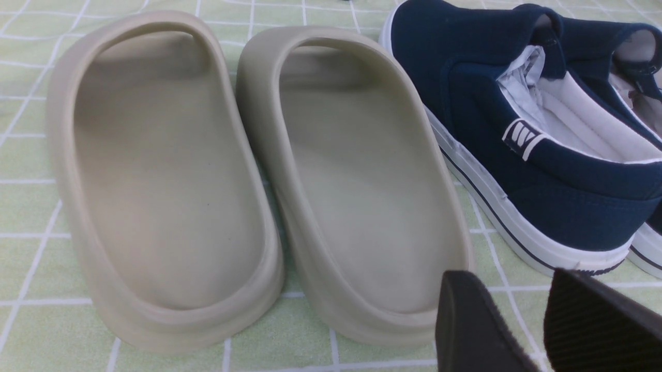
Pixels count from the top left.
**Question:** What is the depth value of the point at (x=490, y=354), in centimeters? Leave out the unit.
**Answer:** 7.8

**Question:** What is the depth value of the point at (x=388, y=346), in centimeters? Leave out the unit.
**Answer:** 23.3

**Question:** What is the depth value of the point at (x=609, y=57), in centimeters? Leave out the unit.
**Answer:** 32.6

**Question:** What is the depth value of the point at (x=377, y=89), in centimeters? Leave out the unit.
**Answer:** 31.9

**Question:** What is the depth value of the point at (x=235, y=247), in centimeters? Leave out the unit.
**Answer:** 25.3

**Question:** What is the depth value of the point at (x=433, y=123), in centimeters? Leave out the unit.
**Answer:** 34.4

